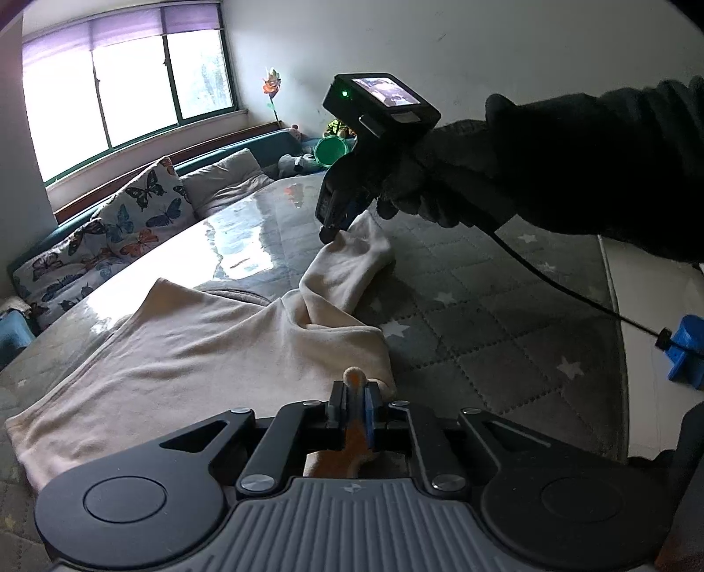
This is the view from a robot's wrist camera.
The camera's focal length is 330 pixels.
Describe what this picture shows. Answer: A black gripper is at a cream piece of clothing on a grey quilted surface, while a dark-gloved arm holds a black handheld device with a small screen, in a room with a window and pillows.
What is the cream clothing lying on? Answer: A grey quilted cover with stars
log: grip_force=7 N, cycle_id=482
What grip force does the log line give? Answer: The log line gives a grip force of 7 N.
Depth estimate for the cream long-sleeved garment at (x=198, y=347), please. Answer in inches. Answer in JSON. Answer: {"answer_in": 11}
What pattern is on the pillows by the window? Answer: At least one of the pillows has butterflies printed on a pale background.
